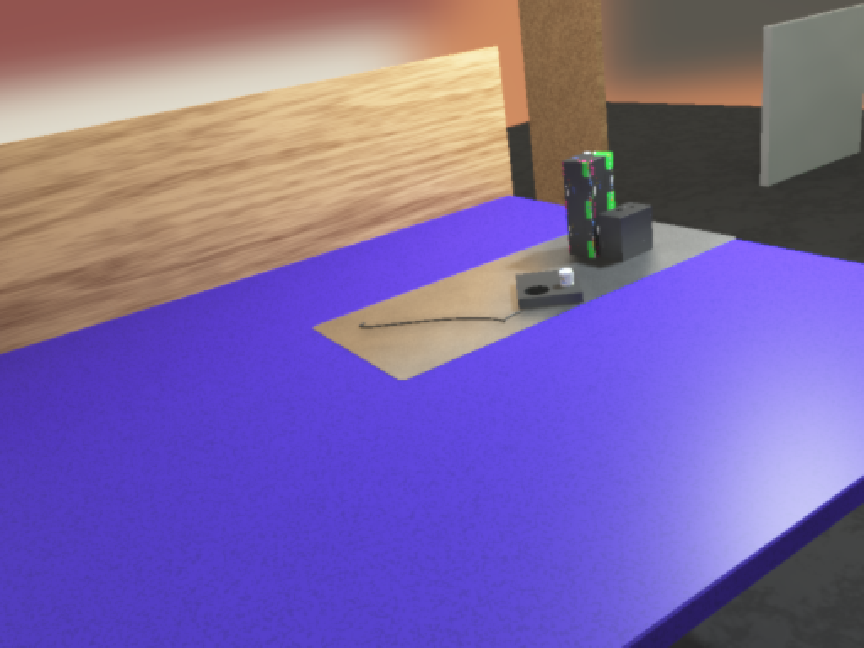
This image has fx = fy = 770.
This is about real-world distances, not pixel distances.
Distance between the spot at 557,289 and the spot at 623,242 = 17.0 centimetres
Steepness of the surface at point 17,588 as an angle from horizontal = 0 degrees
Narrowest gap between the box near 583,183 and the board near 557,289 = 8.5 centimetres
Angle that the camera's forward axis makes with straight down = 67 degrees
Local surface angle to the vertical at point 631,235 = 0 degrees
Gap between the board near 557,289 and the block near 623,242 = 8.6 centimetres
